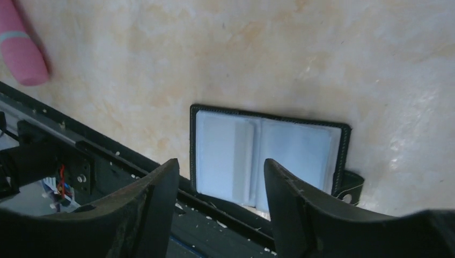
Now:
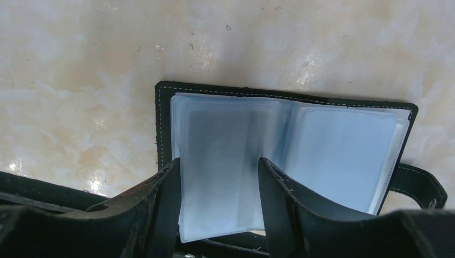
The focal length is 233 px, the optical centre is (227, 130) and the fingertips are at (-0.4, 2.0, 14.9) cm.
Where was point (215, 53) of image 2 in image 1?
[222, 90]
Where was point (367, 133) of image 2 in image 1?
[311, 144]
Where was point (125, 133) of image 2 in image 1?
[178, 131]
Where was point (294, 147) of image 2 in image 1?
[264, 150]
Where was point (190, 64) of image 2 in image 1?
[209, 94]
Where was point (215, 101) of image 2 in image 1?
[217, 115]
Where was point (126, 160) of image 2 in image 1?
[178, 147]
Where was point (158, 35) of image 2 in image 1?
[194, 79]
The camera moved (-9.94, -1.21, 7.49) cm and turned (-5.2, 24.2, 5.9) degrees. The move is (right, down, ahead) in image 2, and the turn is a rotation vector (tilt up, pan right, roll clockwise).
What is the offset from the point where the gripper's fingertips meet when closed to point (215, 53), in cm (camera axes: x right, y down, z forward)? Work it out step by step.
In image 1: (222, 90)
Lens distortion: small
With the camera's turn undone = (222, 90) rotated by (5.2, -24.2, -5.9) degrees = (109, 68)
Parallax in x = 109 - 215 = -106 px
Pixels from centre = 109 - 227 = -118 px
Depth = (focal length * move right - pixels from centre * move ahead) / parallax = (233 * (-9.94) - (-118) * 7.49) / (-106) = (-2316.02 - (-883.82)) / (-106) = -1432.2 / (-106) = 13.5 cm
Right of the camera = (x - centre x) * depth / focal length = (215 - 227) * 13.5 / 233 = -0.7 cm
Down from the camera = (y - centre y) * depth / focal length = (53 - 130) * 13.5 / 233 = -4.5 cm
Offset = (right, down, depth) - fingertips = (-0.7, -4.5, 13.5) - (-0.4, 2.0, 14.9) = (-0.3, -6.5, -1.4) cm
Would the fingertips close on that exact spot? no
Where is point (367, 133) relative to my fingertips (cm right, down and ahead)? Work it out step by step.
In image 1: (311, 144)
Lens distortion: small
With the camera's turn undone = (311, 144) rotated by (5.2, -24.2, -5.9) degrees = (209, 119)
Parallax in x = 209 - 367 = -158 px
Pixels from centre = 209 - 227 = -18 px
Depth = (focal length * move right - pixels from centre * move ahead) / parallax = (233 * (-9.94) - (-18) * 7.49) / (-158) = (-2316.02 - (-134.82)) / (-158) = -2181.2 / (-158) = 13.8 cm
Right of the camera = (x - centre x) * depth / focal length = (367 - 227) * 13.8 / 233 = 8.3 cm
Down from the camera = (y - centre y) * depth / focal length = (133 - 130) * 13.8 / 233 = 0.2 cm
Offset = (right, down, depth) - fingertips = (8.3, 0.2, 13.8) - (-0.4, 2.0, 14.9) = (8.7, -1.8, -1.1) cm
Would the fingertips close on that exact spot? no
